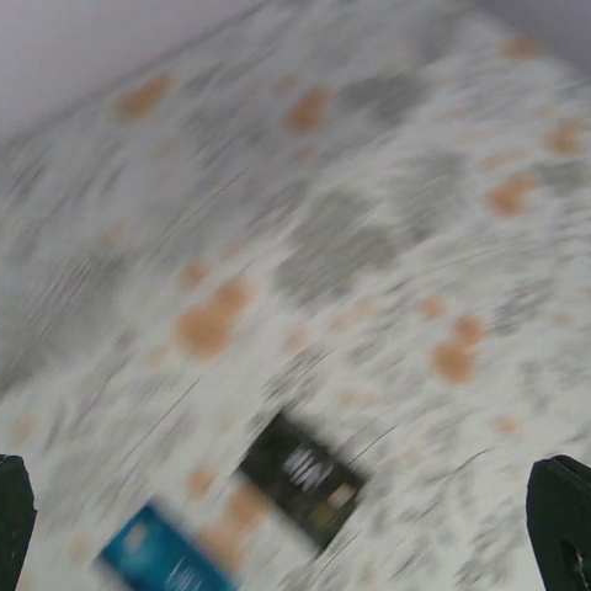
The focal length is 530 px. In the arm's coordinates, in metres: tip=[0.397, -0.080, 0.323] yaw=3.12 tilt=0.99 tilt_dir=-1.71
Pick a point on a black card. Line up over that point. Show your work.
Black card: at (292, 467)
Spot straight below the gripper: (205, 582)
Gap right in the picture ≈ 0.060 m
Gap up in the picture ≈ 0.078 m
Picture right, in the arm's axes = (cos(yaw), sin(yaw)) = (cos(3.12), sin(3.12)) = (-1.000, 0.022)
Picture up, in the arm's axes = (-sin(yaw), cos(yaw)) = (-0.022, -1.000)
Move = gap right × picture right + gap up × picture up = 0.060 × (-1.000, 0.022) + 0.078 × (-0.022, -1.000) = (-0.062, -0.077) m
Goal = tip + move = (0.397, -0.080) + (-0.062, -0.077) = (0.335, -0.157) m
Distance to move = √((-0.062)² + (-0.077)²) = 0.099 m
Already lined up (within 0.02 m)? 0.099 ≥ 0.02, so no
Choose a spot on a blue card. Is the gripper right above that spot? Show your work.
Blue card: at (154, 557)
Spot straight below the gripper: (205, 582)
Gap right in the picture ≈ -0.035 m
Gap up in the picture ≈ 0.015 m
Picture right, in the arm's axes = (cos(yaw), sin(yaw)) = (cos(3.12), sin(3.12)) = (-1.000, 0.022)
Picture up, in the arm's axes = (-sin(yaw), cos(yaw)) = (-0.022, -1.000)
Move = gap right × picture right + gap up × picture up = -0.035 × (-1.000, 0.022) + 0.015 × (-0.022, -1.000) = (0.035, -0.016) m
Goal = tip + move = (0.397, -0.080) + (0.035, -0.016) = (0.432, -0.096) m
Distance to move = √(0.035² + (-0.016)²) = 0.038 m
Lined up (within 0.02 m)? 0.038 ≥ 0.02, so no
